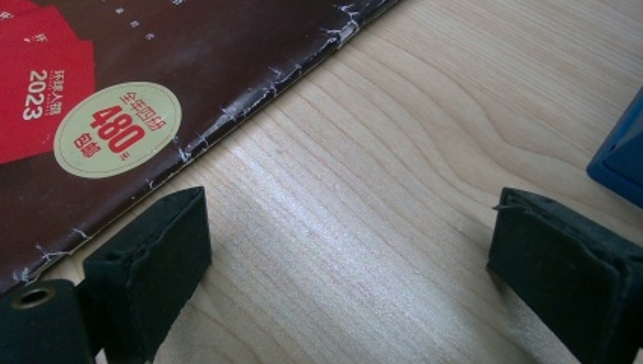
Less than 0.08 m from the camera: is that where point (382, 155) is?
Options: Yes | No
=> No
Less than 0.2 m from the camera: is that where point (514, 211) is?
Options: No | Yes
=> Yes
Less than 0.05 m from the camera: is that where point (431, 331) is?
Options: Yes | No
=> No
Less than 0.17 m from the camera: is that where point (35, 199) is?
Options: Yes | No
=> Yes
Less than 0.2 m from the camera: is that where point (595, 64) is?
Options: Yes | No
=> Yes
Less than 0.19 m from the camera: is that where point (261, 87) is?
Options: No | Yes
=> Yes
